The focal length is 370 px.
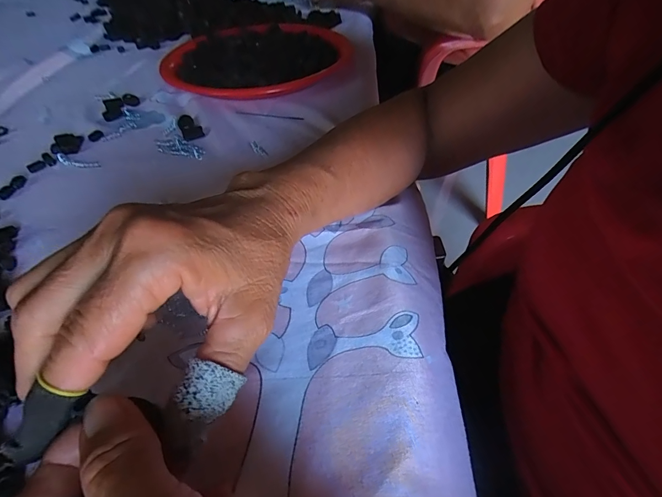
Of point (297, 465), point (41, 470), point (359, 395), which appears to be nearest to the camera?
point (41, 470)

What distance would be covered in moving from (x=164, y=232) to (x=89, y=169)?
294 millimetres

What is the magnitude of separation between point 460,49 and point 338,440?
66.0 cm

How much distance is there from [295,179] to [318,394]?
0.406 ft

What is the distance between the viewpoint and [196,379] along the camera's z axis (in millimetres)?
147

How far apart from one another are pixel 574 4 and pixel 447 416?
0.852 feet

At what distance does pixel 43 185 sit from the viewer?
1.156 feet

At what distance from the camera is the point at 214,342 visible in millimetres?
158

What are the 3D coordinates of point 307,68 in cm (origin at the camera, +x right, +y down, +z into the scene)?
(-3.2, -24.1, 49.5)

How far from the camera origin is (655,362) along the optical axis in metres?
0.138

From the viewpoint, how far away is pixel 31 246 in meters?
0.287

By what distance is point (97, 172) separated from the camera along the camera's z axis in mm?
363

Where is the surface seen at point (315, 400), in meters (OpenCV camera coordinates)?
(-0.008, 0.081, 0.197)

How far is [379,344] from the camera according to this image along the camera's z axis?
0.717ft

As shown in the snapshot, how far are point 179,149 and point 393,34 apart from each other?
1.692 ft

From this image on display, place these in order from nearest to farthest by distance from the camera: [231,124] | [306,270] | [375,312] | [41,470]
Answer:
1. [41,470]
2. [375,312]
3. [306,270]
4. [231,124]

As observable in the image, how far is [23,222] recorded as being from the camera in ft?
1.008

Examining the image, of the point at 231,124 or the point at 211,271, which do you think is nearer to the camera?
the point at 211,271

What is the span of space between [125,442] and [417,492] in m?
0.127

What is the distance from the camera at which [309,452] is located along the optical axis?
180 millimetres

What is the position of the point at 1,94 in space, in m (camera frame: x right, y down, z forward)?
(-0.447, -0.209, 0.501)

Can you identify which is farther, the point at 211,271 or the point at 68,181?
the point at 68,181

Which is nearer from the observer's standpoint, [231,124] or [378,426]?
[378,426]
